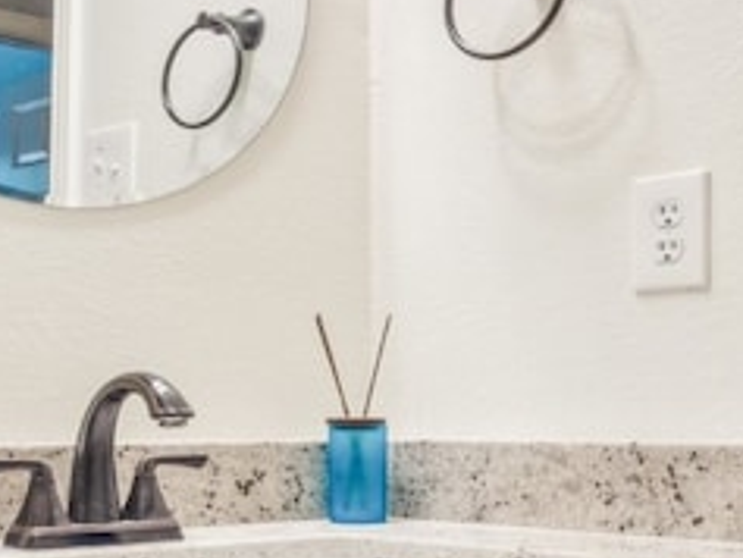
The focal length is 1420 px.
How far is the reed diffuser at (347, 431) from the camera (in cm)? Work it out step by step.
Opposite edges: (386, 316), (386, 522)
Real span ≈ 23.0 cm
Apparent span = 522 - 316 = 206 px
Depth = focal length × real span / apparent span = 1420 × 23.0 / 206 = 158.5 cm
